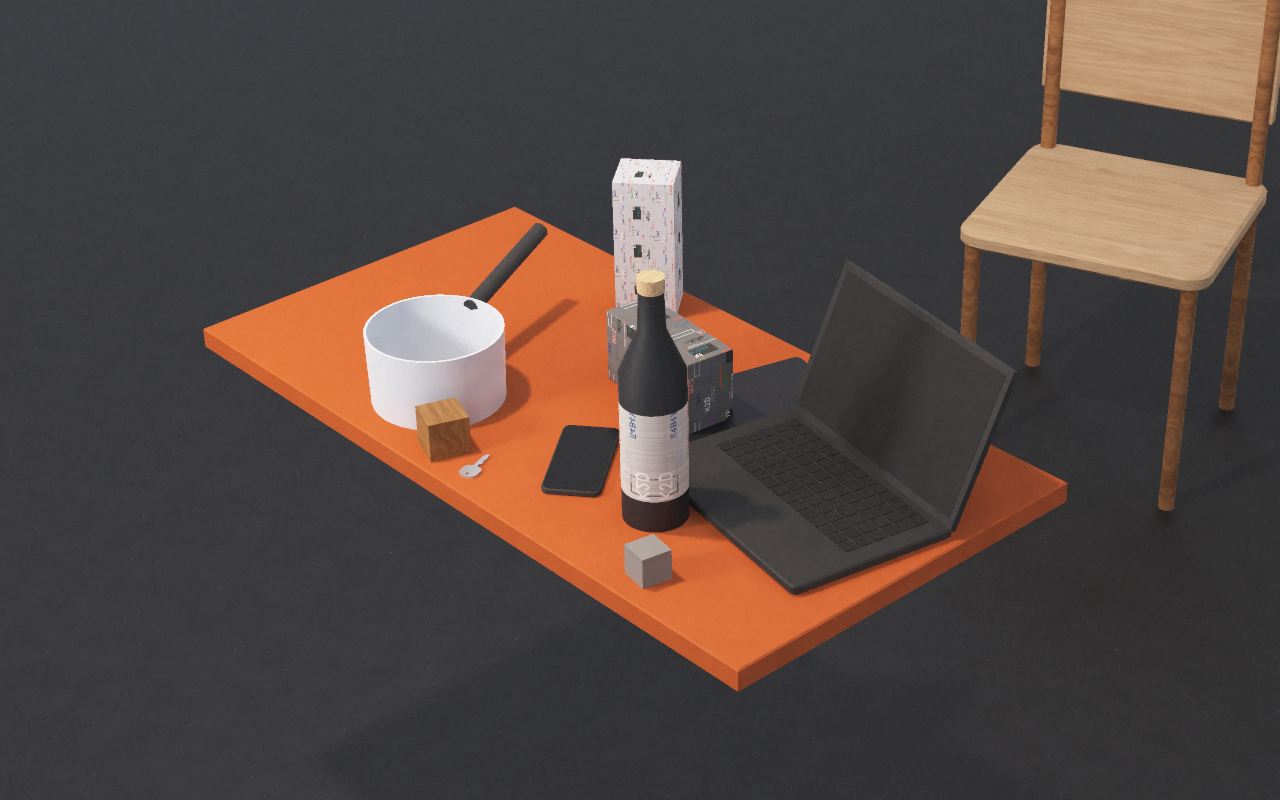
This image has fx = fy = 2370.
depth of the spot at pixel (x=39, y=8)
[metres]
Roughly 6.34 m
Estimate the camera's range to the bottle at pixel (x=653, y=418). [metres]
Roughly 2.55 m
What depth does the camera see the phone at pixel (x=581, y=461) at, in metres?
Roughly 2.75 m
